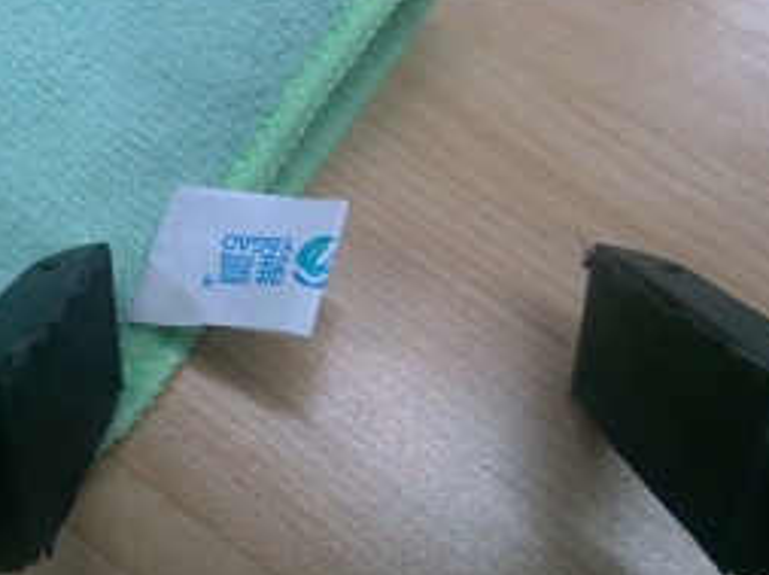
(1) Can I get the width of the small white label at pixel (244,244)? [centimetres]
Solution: around 2.5 cm
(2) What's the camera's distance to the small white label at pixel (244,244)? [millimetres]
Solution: around 94 mm
